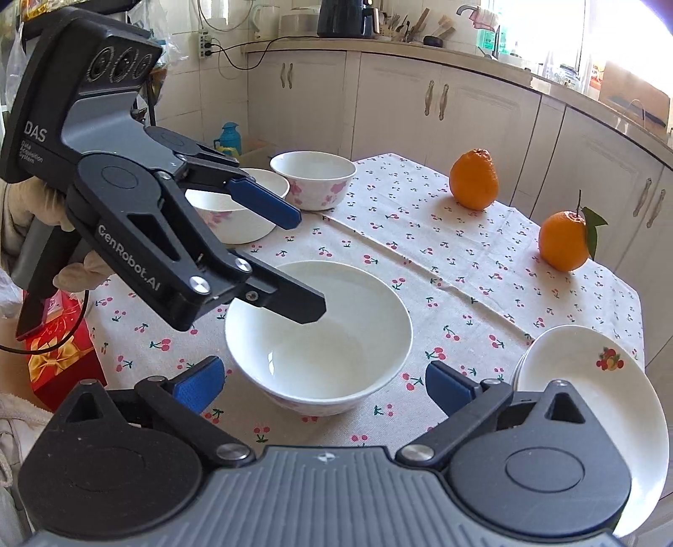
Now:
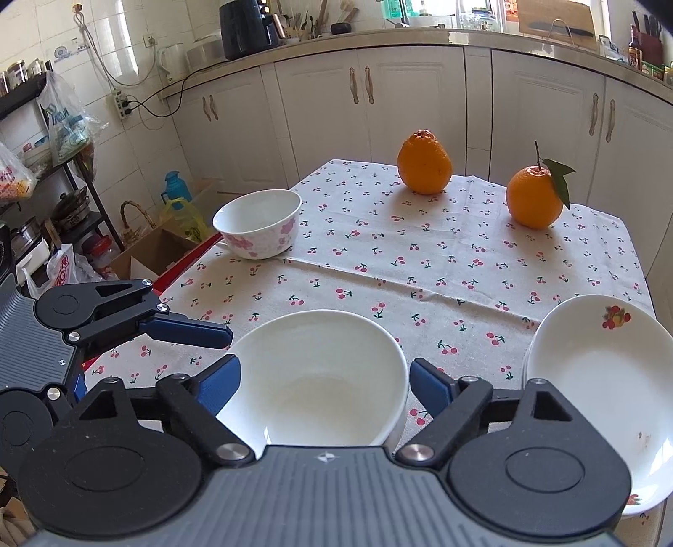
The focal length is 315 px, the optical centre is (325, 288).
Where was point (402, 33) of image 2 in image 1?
[489, 64]
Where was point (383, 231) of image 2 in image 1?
[420, 223]
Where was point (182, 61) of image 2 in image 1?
[275, 23]
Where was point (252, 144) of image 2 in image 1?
[316, 121]
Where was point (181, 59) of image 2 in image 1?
[273, 21]
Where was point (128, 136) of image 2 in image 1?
[201, 76]
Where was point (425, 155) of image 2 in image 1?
[477, 172]
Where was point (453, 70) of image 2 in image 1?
[525, 114]
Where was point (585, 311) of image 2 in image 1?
[584, 343]
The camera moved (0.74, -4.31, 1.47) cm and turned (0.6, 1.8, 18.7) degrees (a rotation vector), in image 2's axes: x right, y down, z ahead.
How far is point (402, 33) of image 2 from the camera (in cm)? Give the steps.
Same point in image 1: (489, 64)
Lens distortion: too large to triangulate
Depth: about 71.5 cm
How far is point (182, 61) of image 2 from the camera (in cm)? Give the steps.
Same point in image 1: (275, 23)
Lens distortion: too large to triangulate
Depth: about 128.2 cm
